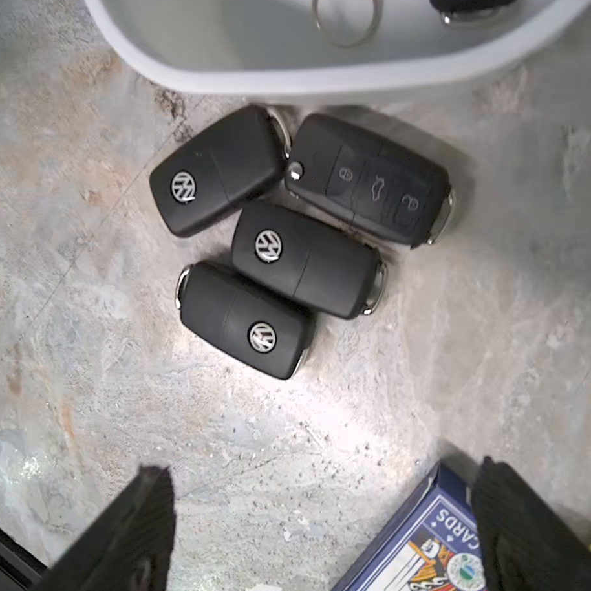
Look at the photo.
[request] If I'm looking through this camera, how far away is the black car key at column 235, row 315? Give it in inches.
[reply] 7.6 inches
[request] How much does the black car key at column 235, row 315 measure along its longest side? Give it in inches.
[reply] 2.6 inches
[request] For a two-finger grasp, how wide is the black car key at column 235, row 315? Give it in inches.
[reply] 1.3 inches
